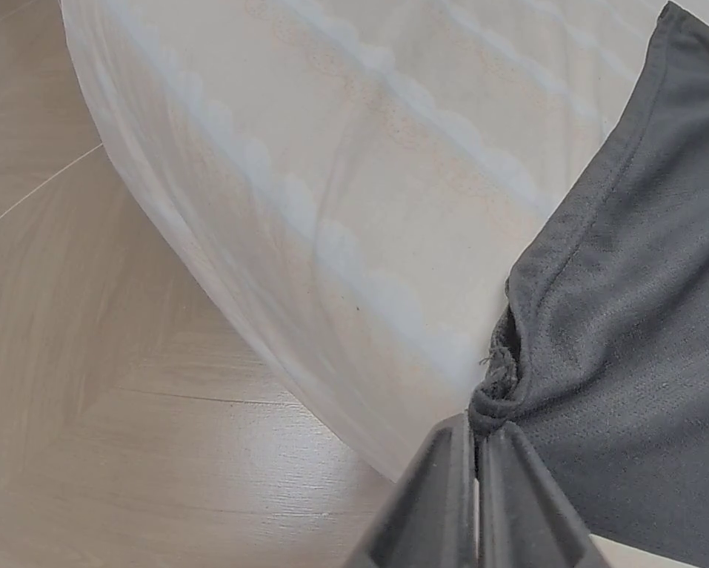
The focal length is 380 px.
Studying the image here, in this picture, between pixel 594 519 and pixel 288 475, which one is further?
pixel 288 475

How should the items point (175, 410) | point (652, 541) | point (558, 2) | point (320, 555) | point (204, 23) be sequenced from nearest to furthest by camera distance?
point (652, 541) → point (204, 23) → point (558, 2) → point (320, 555) → point (175, 410)

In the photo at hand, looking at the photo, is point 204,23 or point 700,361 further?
point 204,23

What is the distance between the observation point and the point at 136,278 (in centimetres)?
56.6

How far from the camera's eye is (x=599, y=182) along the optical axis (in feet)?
0.473

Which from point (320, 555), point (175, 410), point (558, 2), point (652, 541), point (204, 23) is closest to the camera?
point (652, 541)

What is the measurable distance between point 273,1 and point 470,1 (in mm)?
122

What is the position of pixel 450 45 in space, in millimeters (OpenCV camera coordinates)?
(45, -127, 177)

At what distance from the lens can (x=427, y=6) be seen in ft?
0.619

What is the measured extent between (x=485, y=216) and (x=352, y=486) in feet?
1.495

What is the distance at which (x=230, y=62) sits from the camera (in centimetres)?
17.0

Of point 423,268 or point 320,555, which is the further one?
point 320,555

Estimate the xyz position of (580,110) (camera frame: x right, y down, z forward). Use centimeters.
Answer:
(11.7, -9.2, 16.6)

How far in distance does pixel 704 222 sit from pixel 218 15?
0.276 m

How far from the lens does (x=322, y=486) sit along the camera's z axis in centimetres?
48.7

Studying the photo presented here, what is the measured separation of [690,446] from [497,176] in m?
0.137

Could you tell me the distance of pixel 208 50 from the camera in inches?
6.84

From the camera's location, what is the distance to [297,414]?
0.514 meters

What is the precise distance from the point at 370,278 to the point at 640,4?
1.227 ft

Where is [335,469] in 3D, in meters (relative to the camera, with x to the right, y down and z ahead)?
(-0.033, 0.240, 0.495)

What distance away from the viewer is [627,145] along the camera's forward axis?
15.2 centimetres

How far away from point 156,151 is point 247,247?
11.0cm

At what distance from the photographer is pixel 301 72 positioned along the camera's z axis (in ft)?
0.543
